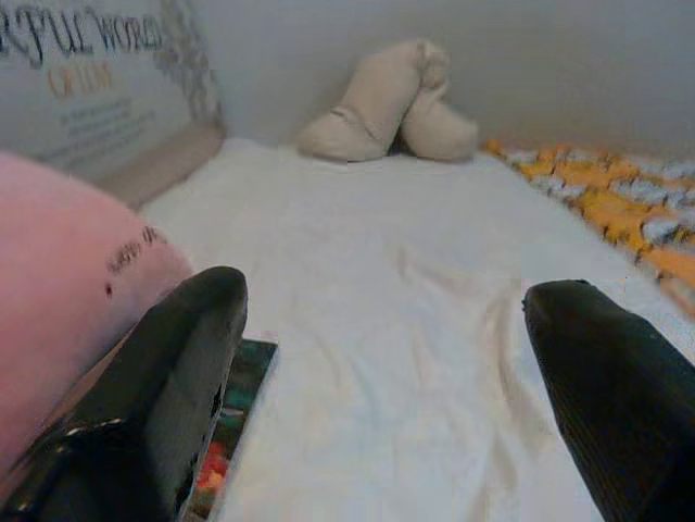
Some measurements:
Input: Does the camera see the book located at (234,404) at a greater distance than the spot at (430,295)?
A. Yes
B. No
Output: B
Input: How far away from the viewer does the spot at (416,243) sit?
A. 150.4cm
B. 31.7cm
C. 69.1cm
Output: C
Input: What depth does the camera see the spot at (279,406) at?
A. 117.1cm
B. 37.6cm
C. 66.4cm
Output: B
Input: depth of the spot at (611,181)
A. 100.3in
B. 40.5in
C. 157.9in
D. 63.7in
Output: B
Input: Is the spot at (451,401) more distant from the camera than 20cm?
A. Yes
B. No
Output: A
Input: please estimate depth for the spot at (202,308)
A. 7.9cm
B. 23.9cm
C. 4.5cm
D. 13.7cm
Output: A
